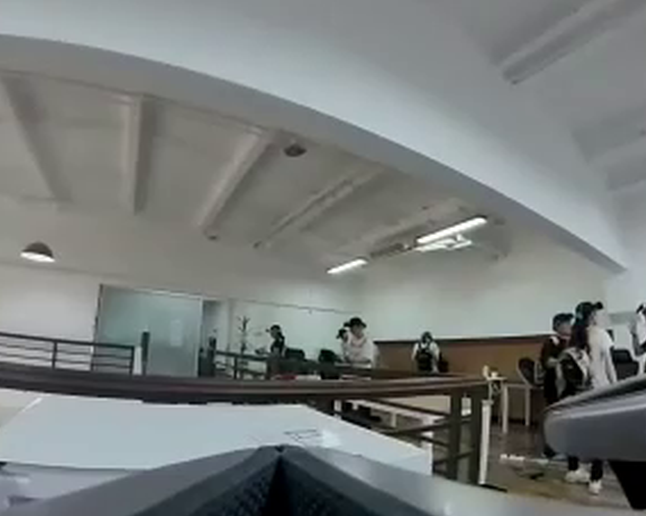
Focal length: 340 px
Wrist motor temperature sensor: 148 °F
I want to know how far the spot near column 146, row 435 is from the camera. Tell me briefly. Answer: Roughly 1.0 feet from the viewpoint.
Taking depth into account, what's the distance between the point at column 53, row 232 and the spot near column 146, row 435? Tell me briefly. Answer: approx 17.9 feet
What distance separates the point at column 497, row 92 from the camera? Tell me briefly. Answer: 8.5 feet, roughly.
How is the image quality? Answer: Blurry and low resolution.
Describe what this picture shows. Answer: A wide view of a large white room with a beamed ceiling, where several people are beyond a dark railing and a white surface is in the foreground.
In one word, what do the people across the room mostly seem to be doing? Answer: Standing
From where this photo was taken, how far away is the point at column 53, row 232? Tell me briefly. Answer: About 13.8 feet.
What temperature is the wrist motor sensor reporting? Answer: The wrist motor sensor reports 148 °F.
